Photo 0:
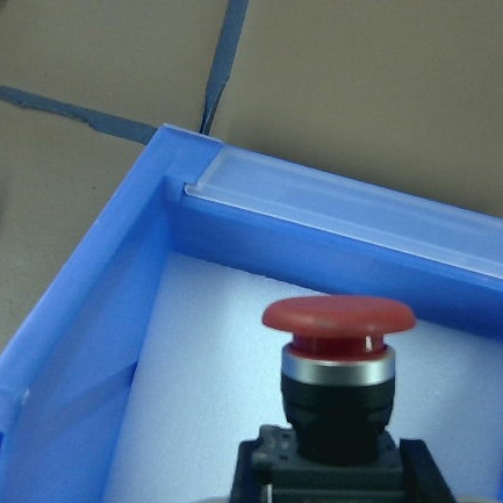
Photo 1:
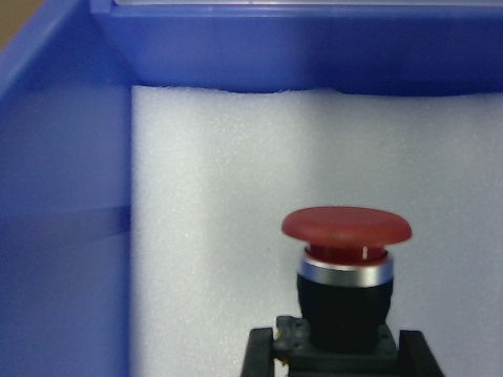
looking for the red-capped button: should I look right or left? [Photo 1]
right
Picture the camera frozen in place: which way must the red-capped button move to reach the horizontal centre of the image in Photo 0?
left
